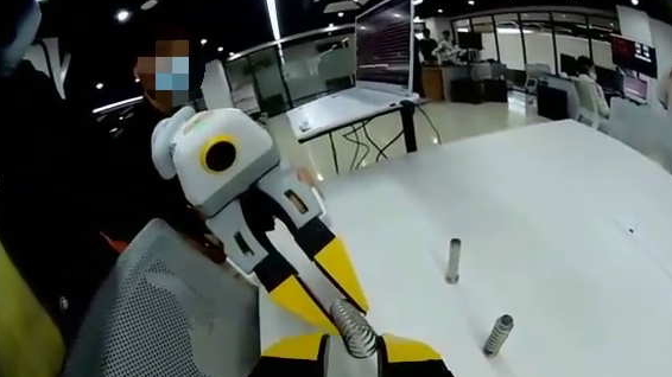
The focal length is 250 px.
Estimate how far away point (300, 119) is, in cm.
54.4
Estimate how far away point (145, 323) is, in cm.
16.5
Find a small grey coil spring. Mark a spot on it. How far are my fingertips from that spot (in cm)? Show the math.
Where the fingertips would meet: at (354, 341), depth ≈ 12.5 cm
Small grey coil spring: at (359, 337), depth ≈ 11.4 cm
Ahead = object depth − fingertip depth = 11.4 − 12.5 = -1.1 cm
Right of the fingertips ≈ 0.2 cm
Down from the fingertips ≈ -0.8 cm
Straight-line distance = √(ahead² + right² + down²) = √((-1.1)² + 0.2² + (-0.8)²) = 1.4 cm
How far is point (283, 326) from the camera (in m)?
0.27
